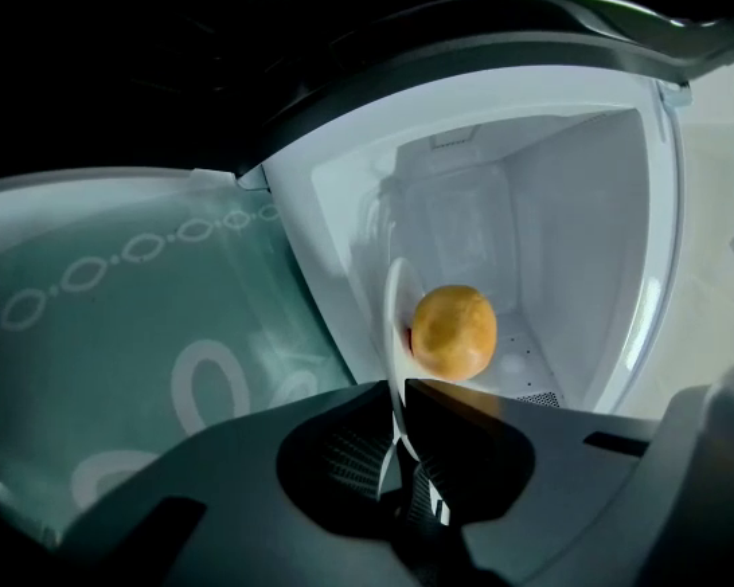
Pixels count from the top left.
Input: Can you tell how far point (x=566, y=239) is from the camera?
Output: 156 millimeters
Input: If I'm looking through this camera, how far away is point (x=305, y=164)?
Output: 82 millimeters
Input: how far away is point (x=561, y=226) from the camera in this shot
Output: 160 millimeters
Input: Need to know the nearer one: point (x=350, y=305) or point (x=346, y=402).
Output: point (x=346, y=402)
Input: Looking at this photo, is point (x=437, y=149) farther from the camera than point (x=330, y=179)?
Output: yep
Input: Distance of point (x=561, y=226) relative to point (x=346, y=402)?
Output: 266 millimeters
